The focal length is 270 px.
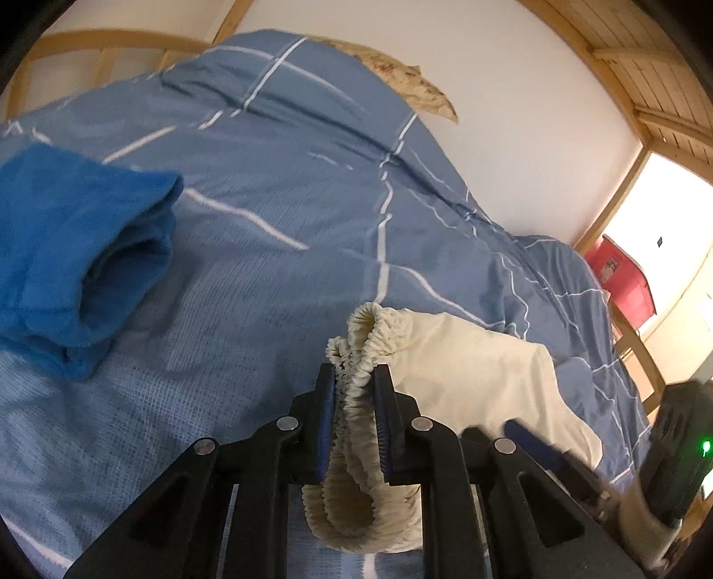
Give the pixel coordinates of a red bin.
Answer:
[624, 281]

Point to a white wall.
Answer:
(513, 112)

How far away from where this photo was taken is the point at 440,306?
290 mm

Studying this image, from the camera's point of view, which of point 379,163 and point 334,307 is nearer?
point 334,307

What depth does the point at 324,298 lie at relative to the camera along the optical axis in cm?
20.6

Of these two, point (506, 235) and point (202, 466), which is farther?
point (506, 235)

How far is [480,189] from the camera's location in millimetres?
951

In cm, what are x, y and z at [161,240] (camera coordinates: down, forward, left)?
(-3.7, 12.9, 11.3)

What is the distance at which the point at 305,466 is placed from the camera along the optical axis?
2.57 inches

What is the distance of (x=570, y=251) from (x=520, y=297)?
746 millimetres

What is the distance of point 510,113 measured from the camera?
75.5cm

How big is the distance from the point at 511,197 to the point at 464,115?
39.4cm

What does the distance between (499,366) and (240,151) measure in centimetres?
39.6

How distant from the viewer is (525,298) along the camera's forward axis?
1.565 feet

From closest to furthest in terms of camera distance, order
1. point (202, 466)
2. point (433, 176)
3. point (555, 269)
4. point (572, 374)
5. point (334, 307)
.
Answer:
point (202, 466) → point (334, 307) → point (572, 374) → point (433, 176) → point (555, 269)

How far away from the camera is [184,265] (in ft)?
0.517

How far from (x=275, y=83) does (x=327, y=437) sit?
61.6 cm

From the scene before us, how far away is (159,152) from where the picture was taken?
209 mm

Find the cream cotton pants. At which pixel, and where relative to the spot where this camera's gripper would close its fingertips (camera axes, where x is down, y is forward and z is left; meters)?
(473,374), offset (0.028, 0.087, -0.104)

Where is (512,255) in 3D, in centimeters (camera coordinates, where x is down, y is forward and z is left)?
(-14.6, 72.9, -48.3)
